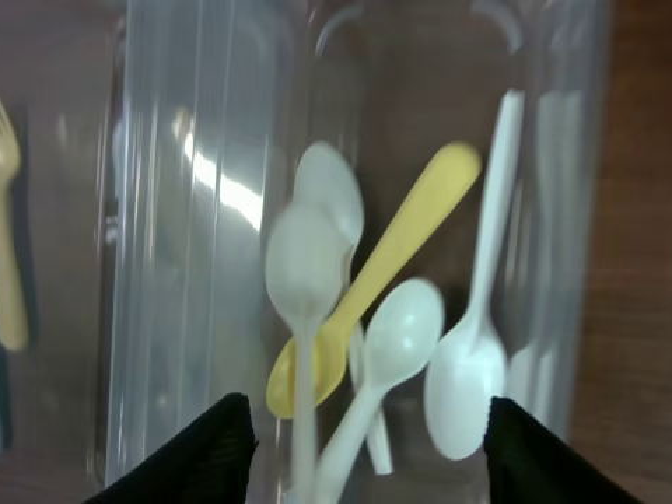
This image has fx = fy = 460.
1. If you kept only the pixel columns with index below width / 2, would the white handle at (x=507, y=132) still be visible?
no
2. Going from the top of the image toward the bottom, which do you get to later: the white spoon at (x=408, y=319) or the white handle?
the white spoon
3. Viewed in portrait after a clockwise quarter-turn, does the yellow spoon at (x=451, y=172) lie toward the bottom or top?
bottom
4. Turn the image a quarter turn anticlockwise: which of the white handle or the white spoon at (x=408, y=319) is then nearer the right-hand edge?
the white spoon
